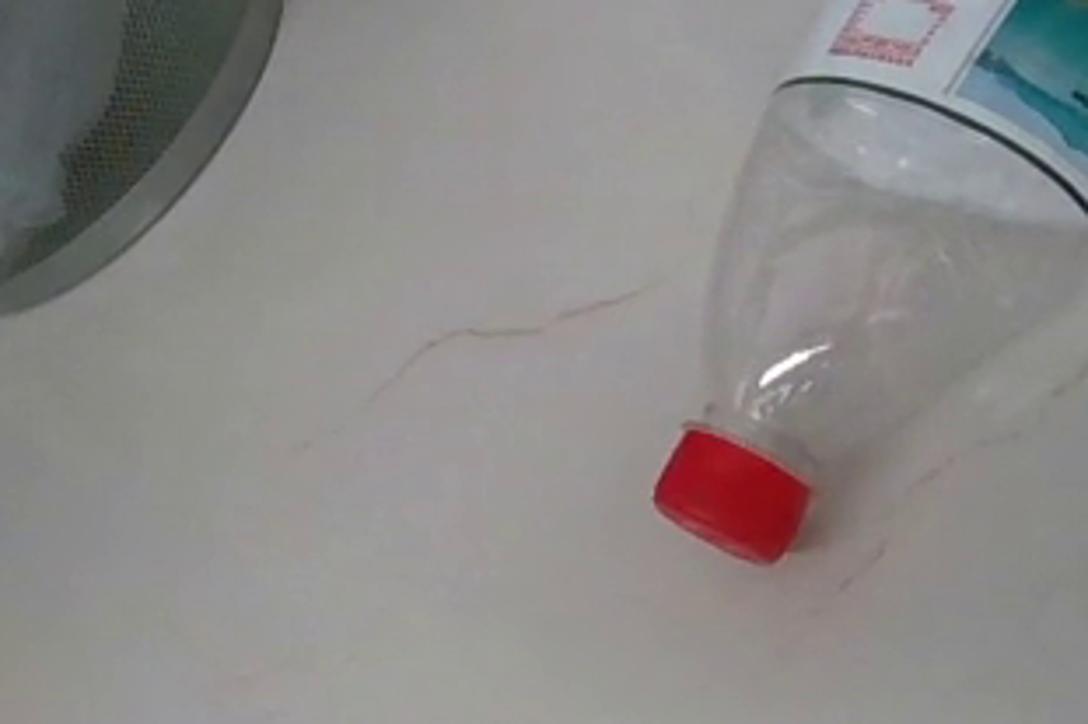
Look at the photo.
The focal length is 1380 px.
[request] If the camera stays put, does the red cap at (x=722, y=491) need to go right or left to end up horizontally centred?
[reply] Left
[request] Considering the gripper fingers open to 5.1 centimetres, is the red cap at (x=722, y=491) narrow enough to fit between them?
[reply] Yes
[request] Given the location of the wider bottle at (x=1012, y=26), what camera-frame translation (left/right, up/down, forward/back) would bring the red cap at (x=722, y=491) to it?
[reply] Right: 6.2 centimetres, up: 9.9 centimetres, forward: 0.1 centimetres
